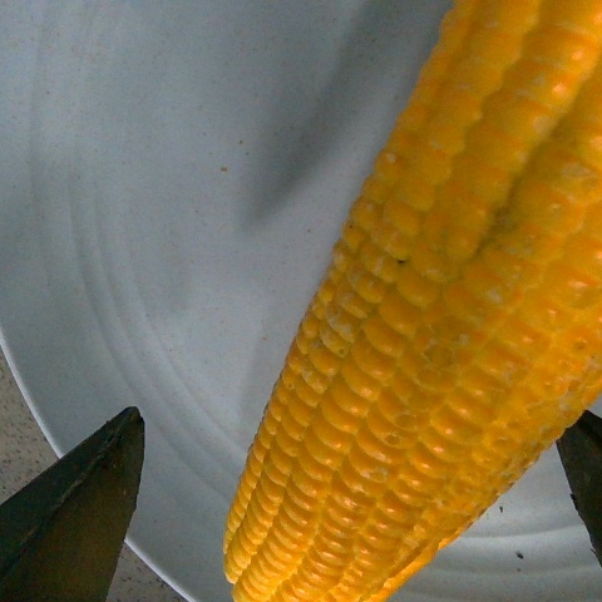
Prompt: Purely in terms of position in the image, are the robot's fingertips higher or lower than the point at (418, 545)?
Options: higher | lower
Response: higher

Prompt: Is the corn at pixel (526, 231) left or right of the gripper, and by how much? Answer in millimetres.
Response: Right 19 mm.

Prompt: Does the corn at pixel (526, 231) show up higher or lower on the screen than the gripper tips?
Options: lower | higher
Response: higher

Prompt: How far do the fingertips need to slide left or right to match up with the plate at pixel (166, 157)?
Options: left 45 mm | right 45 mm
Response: left 45 mm

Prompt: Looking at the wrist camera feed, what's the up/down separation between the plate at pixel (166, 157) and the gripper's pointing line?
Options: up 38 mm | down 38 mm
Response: up 38 mm

